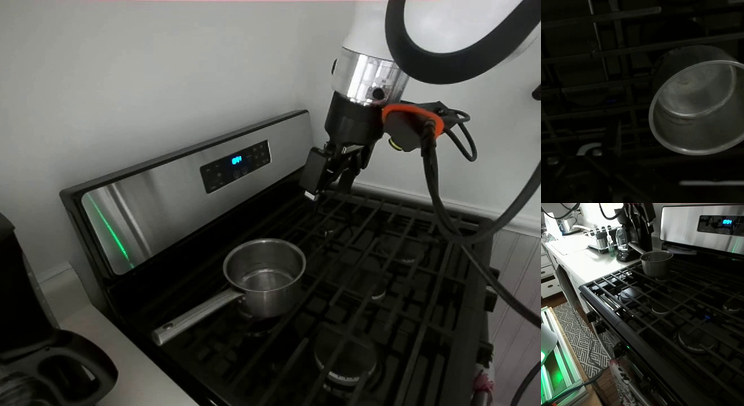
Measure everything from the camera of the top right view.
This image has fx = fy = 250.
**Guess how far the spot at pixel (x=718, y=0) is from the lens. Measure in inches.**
13.3 in or so.

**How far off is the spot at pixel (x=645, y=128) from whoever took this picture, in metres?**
It's 0.446 m away.

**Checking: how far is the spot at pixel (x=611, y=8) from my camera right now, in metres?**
0.320 m or so.

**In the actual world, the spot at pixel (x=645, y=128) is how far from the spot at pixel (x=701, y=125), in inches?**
That's roughly 4.0 in.

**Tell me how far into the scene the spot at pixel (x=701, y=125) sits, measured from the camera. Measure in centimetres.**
The spot at pixel (x=701, y=125) sits about 40.0 cm away.

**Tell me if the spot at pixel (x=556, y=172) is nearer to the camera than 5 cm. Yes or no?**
No

